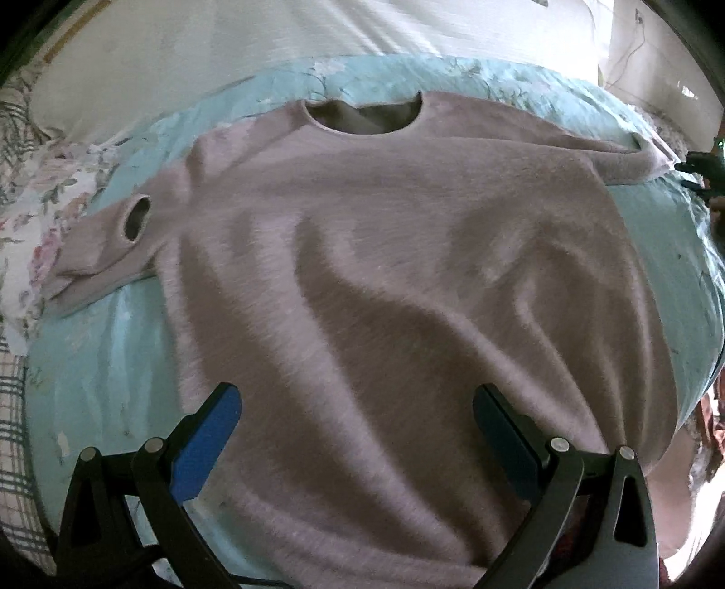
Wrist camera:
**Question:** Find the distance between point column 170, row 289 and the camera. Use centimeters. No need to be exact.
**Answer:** Maybe 21 cm.

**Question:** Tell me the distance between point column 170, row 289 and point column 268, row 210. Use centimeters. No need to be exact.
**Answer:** roughly 11 cm

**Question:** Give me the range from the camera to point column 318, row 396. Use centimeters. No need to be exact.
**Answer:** About 15 cm from the camera.

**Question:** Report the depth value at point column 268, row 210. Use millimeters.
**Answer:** Point column 268, row 210 sits about 232 mm away.

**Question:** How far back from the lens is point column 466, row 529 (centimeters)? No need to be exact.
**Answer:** About 11 cm.

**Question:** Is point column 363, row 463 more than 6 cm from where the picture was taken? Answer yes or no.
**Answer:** yes

